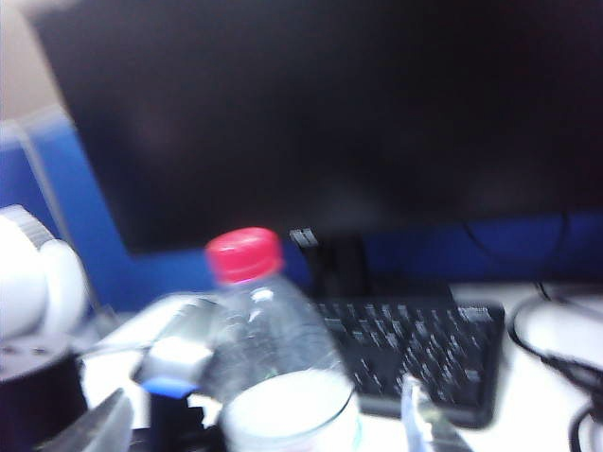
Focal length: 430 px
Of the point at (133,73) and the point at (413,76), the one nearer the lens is the point at (413,76).
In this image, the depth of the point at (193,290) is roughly 82.8 cm.
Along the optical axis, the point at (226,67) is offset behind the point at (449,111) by 7.7 cm.
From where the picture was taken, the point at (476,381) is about 36.8 cm away.
